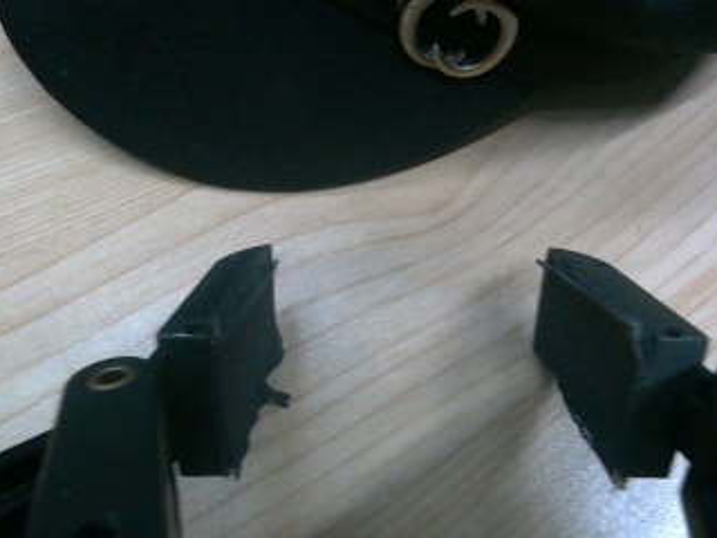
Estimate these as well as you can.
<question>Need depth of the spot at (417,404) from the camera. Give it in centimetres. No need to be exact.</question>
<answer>~11cm</answer>
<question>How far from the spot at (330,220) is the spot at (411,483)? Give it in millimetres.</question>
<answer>~68mm</answer>
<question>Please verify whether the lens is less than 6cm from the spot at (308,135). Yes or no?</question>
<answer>no</answer>
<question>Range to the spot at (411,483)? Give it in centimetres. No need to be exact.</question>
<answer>~11cm</answer>
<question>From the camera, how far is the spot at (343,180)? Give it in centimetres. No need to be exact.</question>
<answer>~13cm</answer>
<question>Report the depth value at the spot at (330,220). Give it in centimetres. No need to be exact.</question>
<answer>~13cm</answer>
